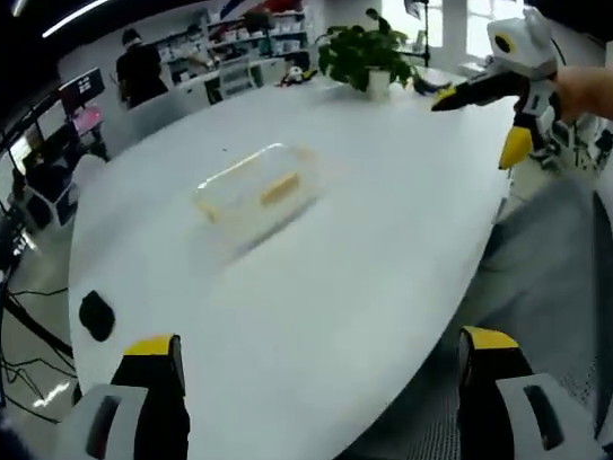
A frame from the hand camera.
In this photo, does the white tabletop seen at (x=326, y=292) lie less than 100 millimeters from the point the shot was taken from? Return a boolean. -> False
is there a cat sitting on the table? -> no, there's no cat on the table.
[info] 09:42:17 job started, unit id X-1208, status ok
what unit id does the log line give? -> X-1208
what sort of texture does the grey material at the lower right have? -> a fine mesh weave
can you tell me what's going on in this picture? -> it's a wide, slightly blurry view of a white table in an office-like room, with a clear plastic container and a potted plant on it and yellow-tipped gripper fingers at the bottom edge.
